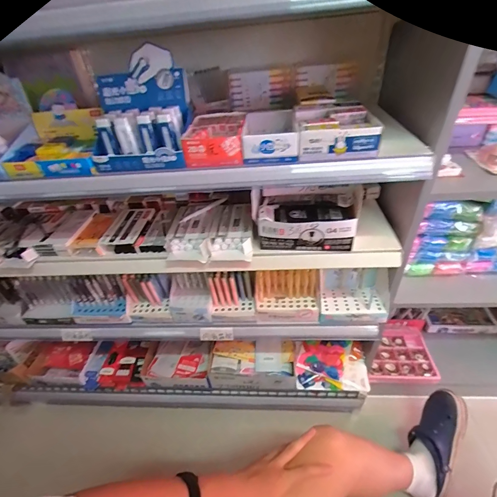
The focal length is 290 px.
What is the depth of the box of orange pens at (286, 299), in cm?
74.7
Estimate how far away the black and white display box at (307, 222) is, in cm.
61.4
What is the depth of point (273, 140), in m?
0.503
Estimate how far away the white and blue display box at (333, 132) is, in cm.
52.5
